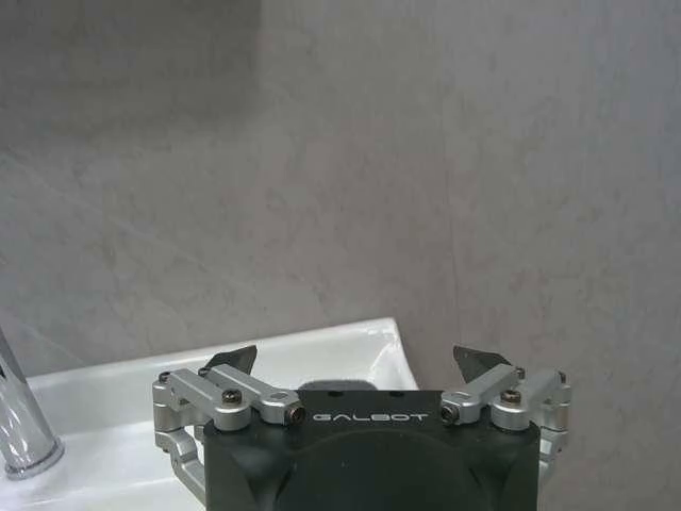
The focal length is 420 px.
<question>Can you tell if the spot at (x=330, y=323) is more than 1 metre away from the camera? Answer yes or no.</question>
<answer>no</answer>
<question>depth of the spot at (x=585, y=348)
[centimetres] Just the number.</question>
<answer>53</answer>
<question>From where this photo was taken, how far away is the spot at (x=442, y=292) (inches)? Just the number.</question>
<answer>19</answer>
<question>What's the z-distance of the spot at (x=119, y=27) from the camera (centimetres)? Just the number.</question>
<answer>40</answer>
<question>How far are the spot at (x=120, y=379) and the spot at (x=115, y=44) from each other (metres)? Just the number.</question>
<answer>0.35</answer>
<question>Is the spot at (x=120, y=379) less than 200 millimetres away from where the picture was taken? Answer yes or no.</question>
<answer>no</answer>
